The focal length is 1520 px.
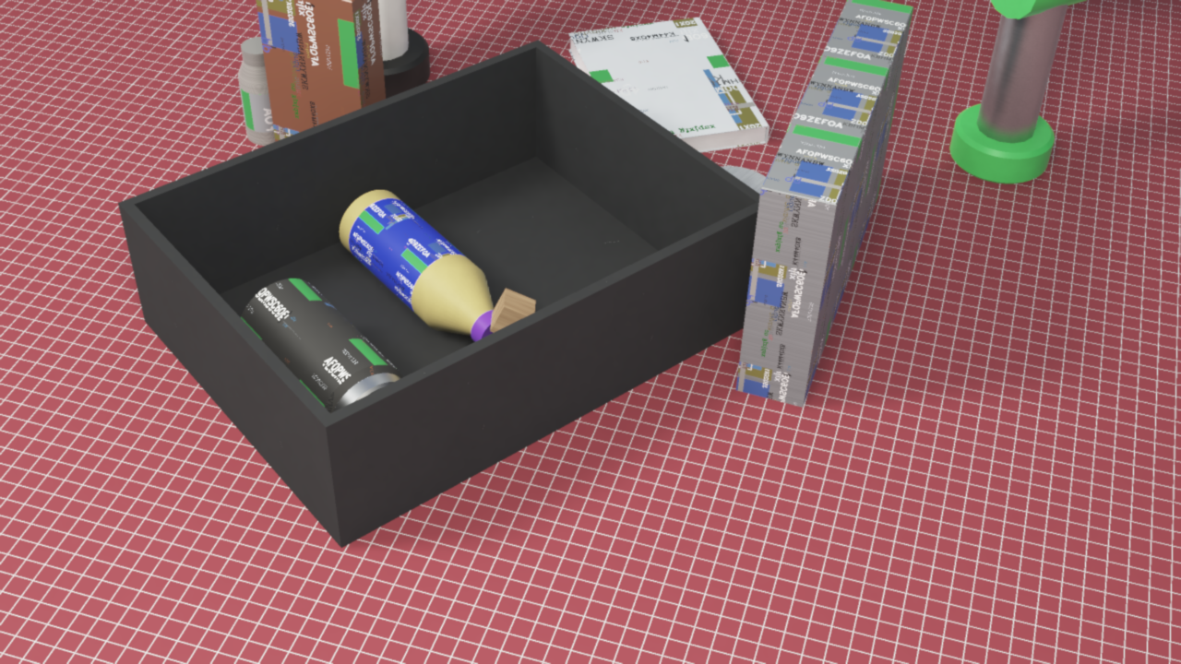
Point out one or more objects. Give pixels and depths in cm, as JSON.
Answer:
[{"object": "book", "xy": [674, 81], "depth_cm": 148.2}, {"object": "block", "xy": [510, 309], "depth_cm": 114.0}]

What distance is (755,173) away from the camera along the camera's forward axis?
1344 mm

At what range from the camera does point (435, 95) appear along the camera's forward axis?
128.7 centimetres

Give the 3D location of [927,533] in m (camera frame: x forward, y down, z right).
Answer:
(1.083, 0.144, 0.241)

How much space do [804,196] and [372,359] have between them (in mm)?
330

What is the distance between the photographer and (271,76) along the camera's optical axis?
1.329 meters

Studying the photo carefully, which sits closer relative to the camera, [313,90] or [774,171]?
[774,171]

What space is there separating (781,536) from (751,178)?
0.384 meters

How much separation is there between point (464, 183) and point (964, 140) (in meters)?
0.461

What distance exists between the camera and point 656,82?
1480 millimetres

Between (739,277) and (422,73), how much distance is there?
454mm

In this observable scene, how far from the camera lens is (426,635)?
1.005 meters

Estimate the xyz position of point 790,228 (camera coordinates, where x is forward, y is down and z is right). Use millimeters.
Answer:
(1070, -73, 141)

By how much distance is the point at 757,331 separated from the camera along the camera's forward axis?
1.141m

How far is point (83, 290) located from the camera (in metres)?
1.257

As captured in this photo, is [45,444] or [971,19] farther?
[971,19]

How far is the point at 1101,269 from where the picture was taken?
1.312m

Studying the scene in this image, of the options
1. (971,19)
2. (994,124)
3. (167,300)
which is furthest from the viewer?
(971,19)
